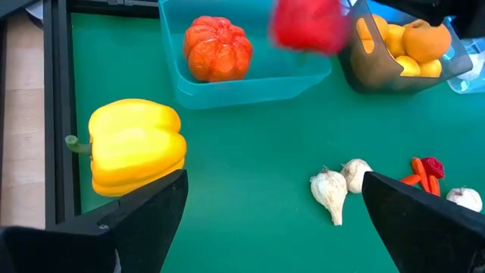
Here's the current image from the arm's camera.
Input: In gripper-forward terms, how far away is the red pepper @ (433, 166) from the tips, in centimeters? Roughly is fine. Digits only.
Output: 24
Input: how much left or right till im lined up with the red pepper @ (433, 166)
Report lengths in centimeters. Roughly is fine. Digits only. Positive means right.
Output: 28
